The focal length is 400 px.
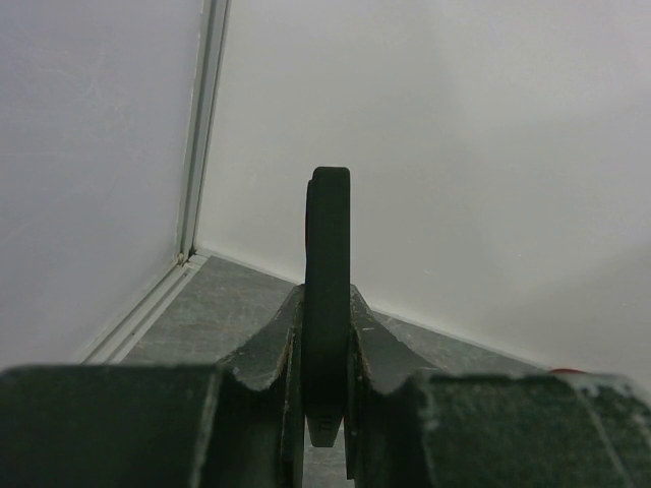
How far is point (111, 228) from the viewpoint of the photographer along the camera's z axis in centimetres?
54.9

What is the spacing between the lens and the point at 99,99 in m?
0.44

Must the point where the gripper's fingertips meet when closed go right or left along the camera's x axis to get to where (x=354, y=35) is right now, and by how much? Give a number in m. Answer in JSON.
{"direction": "right", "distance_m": 0.036}

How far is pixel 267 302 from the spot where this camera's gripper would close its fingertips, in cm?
58.5

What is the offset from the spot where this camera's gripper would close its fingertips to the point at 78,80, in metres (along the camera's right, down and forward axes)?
(-0.257, -0.187, 0.254)

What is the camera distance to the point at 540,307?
76.1cm

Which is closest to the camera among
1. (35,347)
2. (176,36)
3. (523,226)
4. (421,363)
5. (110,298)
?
(421,363)

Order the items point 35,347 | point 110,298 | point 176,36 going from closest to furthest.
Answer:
point 35,347 < point 176,36 < point 110,298

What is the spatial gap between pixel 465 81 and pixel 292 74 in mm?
270

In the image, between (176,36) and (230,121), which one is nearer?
(176,36)

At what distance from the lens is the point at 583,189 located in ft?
2.13

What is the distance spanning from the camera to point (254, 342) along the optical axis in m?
0.10

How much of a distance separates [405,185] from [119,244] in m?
0.47

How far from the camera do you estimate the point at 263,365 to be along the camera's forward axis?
8.0 centimetres

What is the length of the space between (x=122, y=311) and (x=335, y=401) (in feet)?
2.10

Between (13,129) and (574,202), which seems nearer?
(13,129)

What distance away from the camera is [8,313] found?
413mm

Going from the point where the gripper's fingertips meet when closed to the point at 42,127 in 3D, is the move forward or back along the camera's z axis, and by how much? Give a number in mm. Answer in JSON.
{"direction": "forward", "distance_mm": 228}

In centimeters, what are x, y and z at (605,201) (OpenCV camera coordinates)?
(45.3, -7.2, 65.2)

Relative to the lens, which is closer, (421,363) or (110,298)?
(421,363)

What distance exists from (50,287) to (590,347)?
3.010 feet

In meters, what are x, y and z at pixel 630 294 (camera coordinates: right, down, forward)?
(0.545, 0.089, 0.720)

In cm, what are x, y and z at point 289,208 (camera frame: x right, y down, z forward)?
(-7.9, -6.9, 75.1)

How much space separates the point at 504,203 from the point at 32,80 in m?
0.66

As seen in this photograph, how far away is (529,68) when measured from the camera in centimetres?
58.1

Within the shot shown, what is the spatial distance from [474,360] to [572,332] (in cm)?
21.0

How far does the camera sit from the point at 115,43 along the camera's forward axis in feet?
1.43
